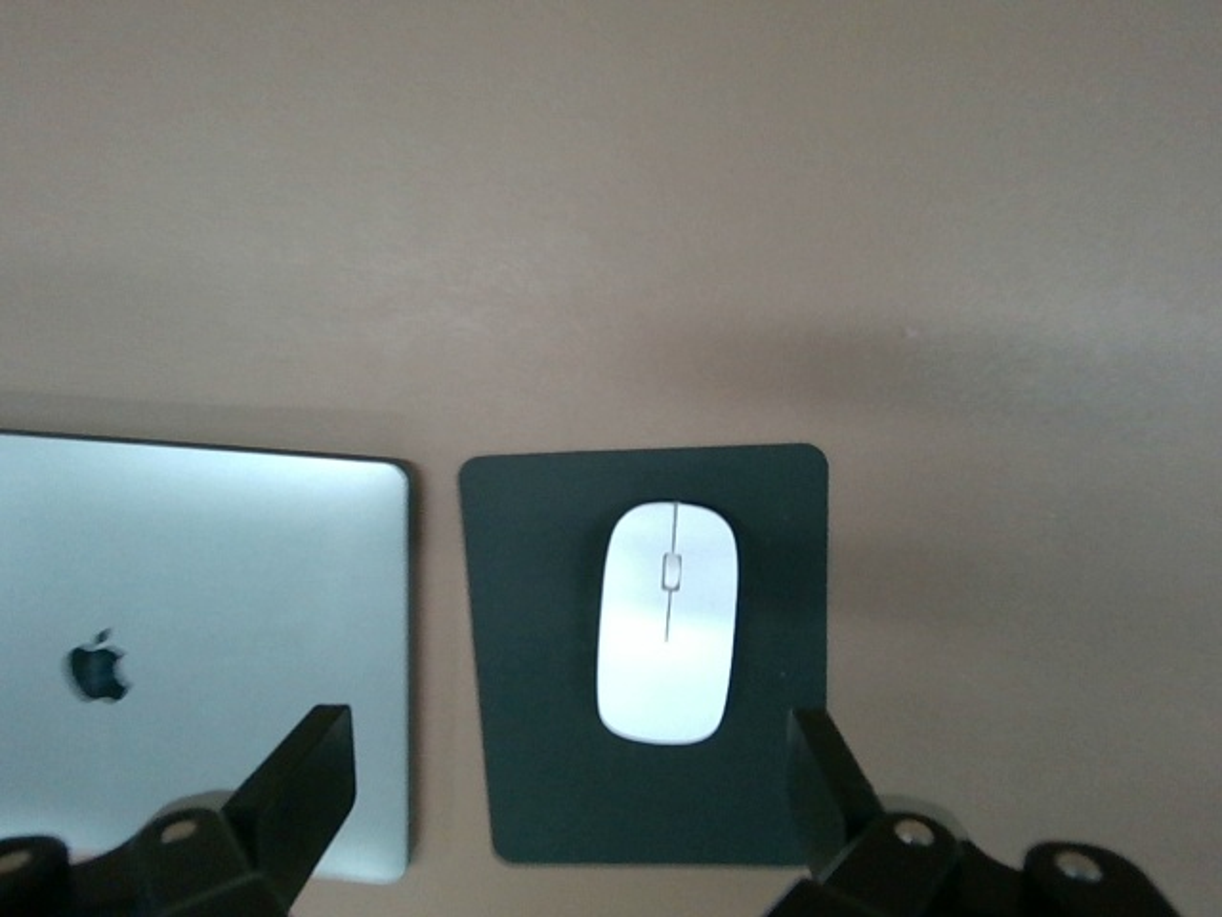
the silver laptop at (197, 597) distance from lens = 34.1cm
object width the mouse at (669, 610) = 5.8cm
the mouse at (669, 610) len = 11.3cm
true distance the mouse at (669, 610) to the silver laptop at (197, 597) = 21.8cm
